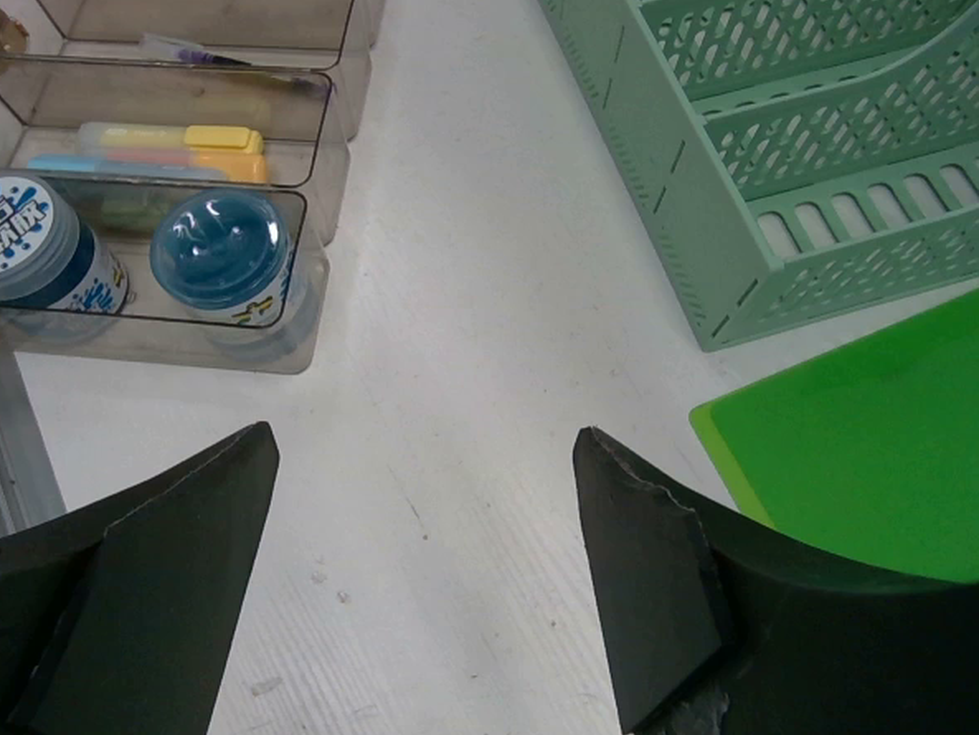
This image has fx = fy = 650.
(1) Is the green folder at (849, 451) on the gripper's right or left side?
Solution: Right.
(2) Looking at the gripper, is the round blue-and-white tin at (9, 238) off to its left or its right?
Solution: Left.
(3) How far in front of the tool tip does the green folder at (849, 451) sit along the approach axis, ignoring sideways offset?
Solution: 95 millimeters.
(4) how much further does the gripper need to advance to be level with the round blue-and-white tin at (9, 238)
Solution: 161 millimeters.
